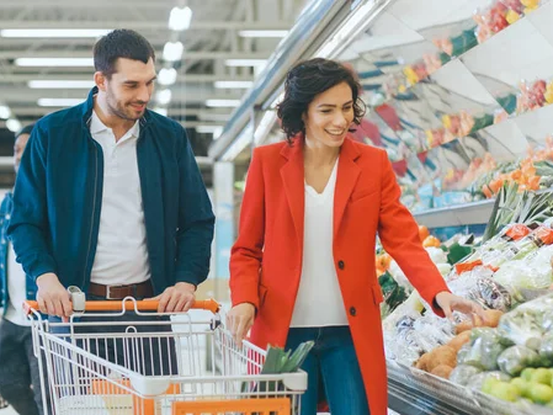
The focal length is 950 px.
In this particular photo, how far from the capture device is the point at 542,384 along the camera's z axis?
7.26ft

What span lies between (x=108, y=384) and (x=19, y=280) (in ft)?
7.60

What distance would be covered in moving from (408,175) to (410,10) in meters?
2.13

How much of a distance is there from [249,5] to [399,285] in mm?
9588

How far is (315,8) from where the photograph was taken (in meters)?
4.33

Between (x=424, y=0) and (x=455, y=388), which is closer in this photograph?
(x=455, y=388)

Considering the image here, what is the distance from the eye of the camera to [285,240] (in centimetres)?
247

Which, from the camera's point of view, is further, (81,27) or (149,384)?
(81,27)

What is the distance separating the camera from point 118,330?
2.79 metres

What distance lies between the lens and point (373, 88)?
588cm

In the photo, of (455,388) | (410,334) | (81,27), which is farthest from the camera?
(81,27)

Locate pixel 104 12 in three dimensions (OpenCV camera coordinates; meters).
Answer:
(-2.65, -2.99, 14.62)

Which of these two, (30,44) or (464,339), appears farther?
(30,44)

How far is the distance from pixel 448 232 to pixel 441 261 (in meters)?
1.16

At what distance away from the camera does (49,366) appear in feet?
7.10

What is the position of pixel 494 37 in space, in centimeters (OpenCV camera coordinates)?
(101, -79, 443)

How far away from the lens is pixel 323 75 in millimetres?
2460

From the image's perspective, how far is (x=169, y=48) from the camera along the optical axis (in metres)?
11.4

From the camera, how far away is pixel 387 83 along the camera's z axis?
5.65 meters

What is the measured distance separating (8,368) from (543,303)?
2.43 m

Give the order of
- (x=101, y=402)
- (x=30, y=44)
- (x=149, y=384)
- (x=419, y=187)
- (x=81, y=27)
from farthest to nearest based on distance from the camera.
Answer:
(x=30, y=44) → (x=81, y=27) → (x=419, y=187) → (x=101, y=402) → (x=149, y=384)

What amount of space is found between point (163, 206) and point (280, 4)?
10.8m

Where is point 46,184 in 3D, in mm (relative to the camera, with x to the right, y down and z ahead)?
(-676, -69, 2790)
